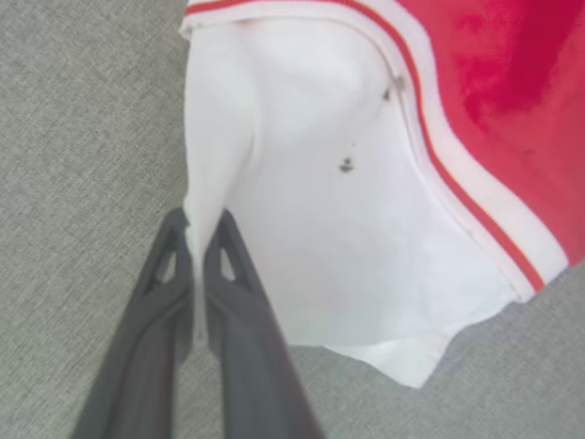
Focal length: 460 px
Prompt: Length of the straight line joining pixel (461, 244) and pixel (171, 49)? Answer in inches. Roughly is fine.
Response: 5 in

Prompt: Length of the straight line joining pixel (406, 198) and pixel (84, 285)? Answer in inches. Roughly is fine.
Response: 5 in

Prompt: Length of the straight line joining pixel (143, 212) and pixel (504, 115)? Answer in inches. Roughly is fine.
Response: 5 in

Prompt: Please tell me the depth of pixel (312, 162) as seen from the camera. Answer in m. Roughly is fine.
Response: 0.14 m

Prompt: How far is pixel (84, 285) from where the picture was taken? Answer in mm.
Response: 164 mm

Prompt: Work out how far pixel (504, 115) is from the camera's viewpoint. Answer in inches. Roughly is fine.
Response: 6 in

